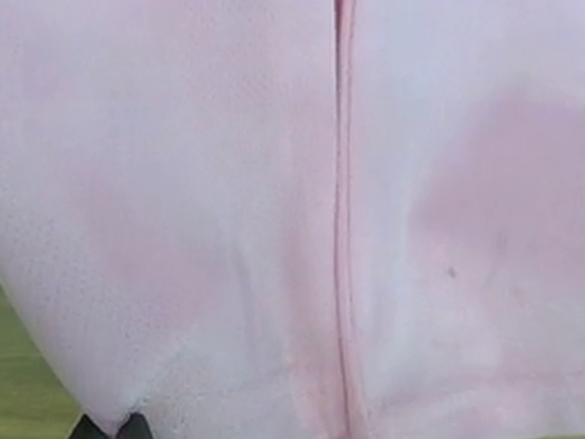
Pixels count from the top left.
(1) what's the real distance pixel (79, 133) to pixel (485, 323)
No need to be exact.
Solution: About 10 cm
(2) distance camera pixel (487, 216)
No need to be exact.
Solution: About 23 cm
(3) What's the range from the camera to pixel (252, 296)? No need to be exact.
Solution: About 21 cm
(4) Measure the straight-line distance from pixel (577, 337) to pixel (509, 397). No need to be exact.
Solution: About 2 cm
(5) Find the depth of pixel (485, 323). No need to be exact.
Solution: About 22 cm
